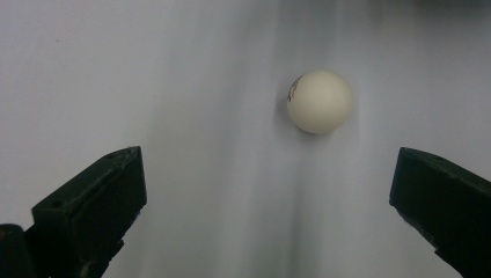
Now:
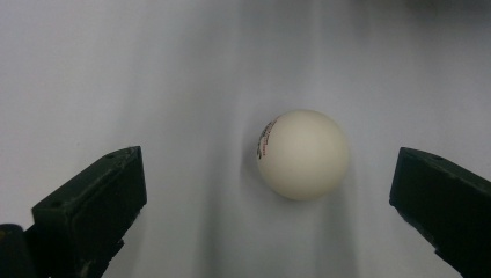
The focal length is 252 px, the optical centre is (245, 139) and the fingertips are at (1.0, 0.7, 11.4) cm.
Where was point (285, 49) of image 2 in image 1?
[313, 32]
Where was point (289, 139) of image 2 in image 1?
[312, 89]
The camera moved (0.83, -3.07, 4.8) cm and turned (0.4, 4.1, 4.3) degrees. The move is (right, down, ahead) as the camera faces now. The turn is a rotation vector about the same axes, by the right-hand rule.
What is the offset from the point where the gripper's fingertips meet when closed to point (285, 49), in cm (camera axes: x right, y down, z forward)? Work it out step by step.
In image 1: (313, 32)
Lens distortion: small
With the camera's turn undone = (313, 32) rotated by (-0.4, -4.1, -4.3) degrees = (286, 32)
Disparity in y = 32 - 49 = -17 px
Pixels from centre = 32 - 139 = -107 px
Depth = (focal length * move down - pixels from centre * move ahead) / disparity = (252 * (-3.07) - (-107) * 4.8) / (-17) = (-773.64 - (-513.6)) / (-17) = -260.04 / (-17) = 15.3 cm
Right of the camera = (x - centre x) * depth / focal length = (285 - 245) * 15.3 / 252 = 2.4 cm
Down from the camera = (y - centre y) * depth / focal length = (49 - 139) * 15.3 / 252 = -5.5 cm
From the fingertips = (right, down, depth) - fingertips = (2.4, -5.5, 15.3) - (1.0, 0.7, 11.4) = (1.4, -6.2, 3.9) cm
Would closing now pinch that exact spot? no
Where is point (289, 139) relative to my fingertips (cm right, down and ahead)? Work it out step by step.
In image 1: (312, 89)
Lens distortion: small
With the camera's turn undone = (312, 89) rotated by (-0.4, -4.1, -4.3) degrees = (289, 87)
Disparity in y = 87 - 139 = -52 px
Pixels from centre = 87 - 139 = -52 px
Depth = (focal length * move down - pixels from centre * move ahead) / disparity = (252 * (-3.07) - (-52) * 4.8) / (-52) = (-773.64 - (-249.6)) / (-52) = -524.04 / (-52) = 10.1 cm
Right of the camera = (x - centre x) * depth / focal length = (289 - 245) * 10.1 / 252 = 1.8 cm
Down from the camera = (y - centre y) * depth / focal length = (139 - 139) * 10.1 / 252 = 0.0 cm
From the fingertips = (right, down, depth) - fingertips = (1.8, 0.0, 10.1) - (1.0, 0.7, 11.4) = (0.8, -0.7, -1.3) cm
Would closing now pinch that exact spot? maybe
